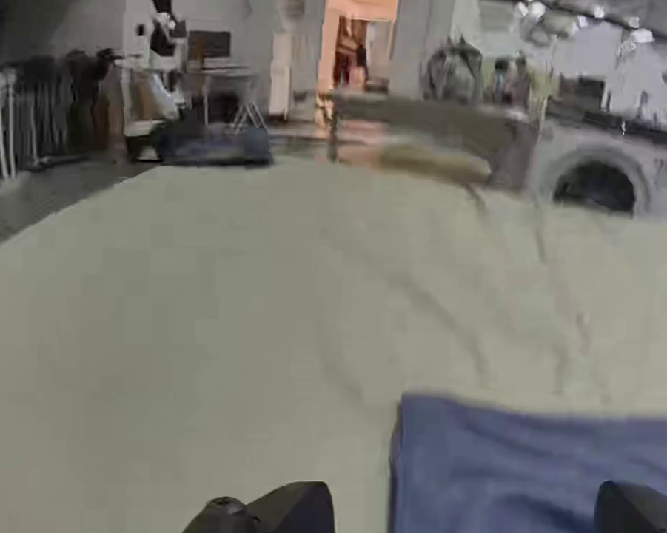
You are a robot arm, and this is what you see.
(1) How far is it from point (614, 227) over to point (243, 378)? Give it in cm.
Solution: About 92.5cm
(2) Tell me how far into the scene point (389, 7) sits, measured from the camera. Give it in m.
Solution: About 5.771m
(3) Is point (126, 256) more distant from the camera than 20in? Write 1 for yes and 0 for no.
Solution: 1
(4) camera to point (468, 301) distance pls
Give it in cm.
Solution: About 53.9cm
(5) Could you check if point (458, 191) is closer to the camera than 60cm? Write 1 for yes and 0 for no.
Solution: 0
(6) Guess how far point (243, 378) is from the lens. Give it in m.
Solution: About 0.412m
